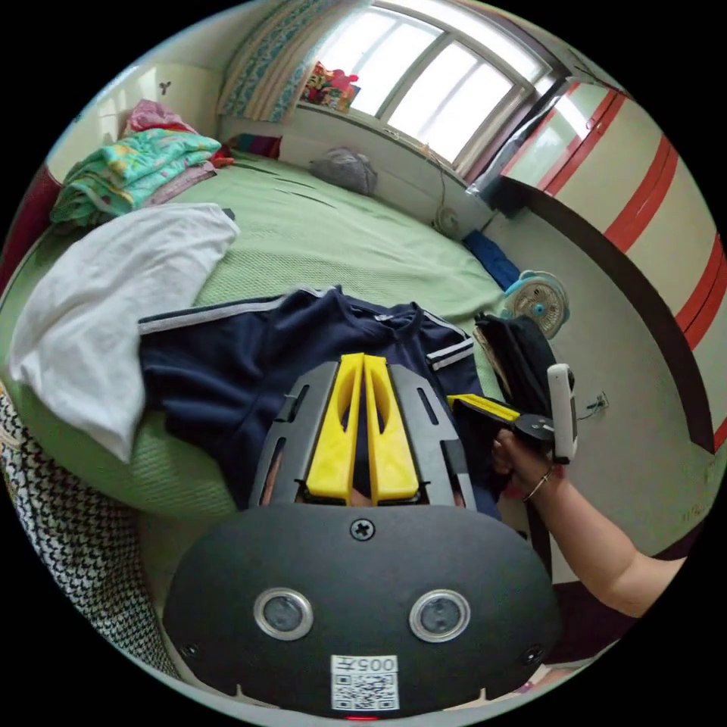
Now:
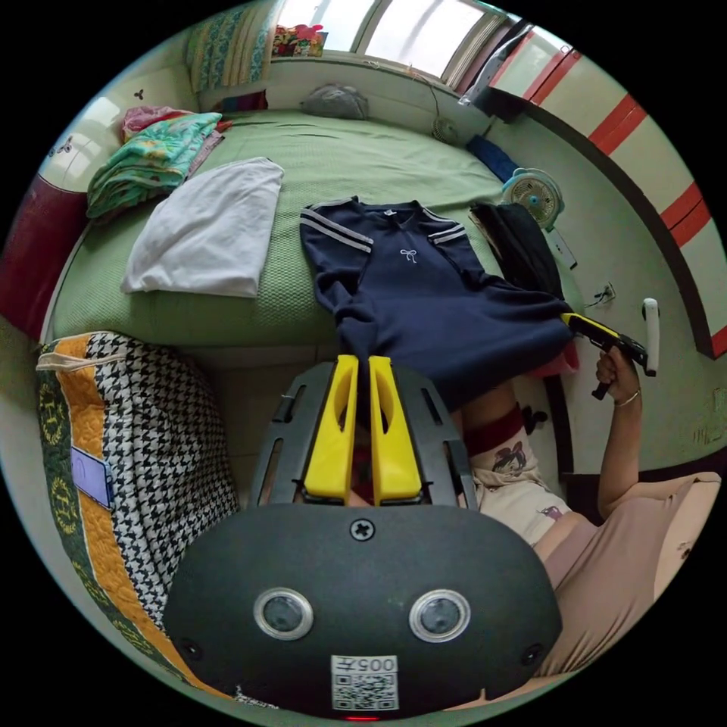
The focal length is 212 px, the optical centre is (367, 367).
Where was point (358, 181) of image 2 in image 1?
[340, 267]
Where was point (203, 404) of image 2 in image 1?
[107, 517]
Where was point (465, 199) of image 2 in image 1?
[470, 308]
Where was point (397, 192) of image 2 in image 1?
[388, 291]
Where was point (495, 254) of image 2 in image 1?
[503, 389]
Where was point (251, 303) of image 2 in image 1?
[123, 466]
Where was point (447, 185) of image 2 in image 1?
[449, 286]
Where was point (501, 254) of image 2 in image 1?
[511, 390]
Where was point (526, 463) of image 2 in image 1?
out of view
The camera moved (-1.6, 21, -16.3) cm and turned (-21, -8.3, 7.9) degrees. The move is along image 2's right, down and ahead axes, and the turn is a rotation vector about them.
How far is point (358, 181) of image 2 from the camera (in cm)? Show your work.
In image 1: (340, 267)
Lens distortion: too large to triangulate
Estimated depth ≈ 50.9 cm
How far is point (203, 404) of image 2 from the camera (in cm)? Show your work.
In image 1: (107, 517)
Lens distortion: too large to triangulate
Estimated depth ≈ 51.1 cm
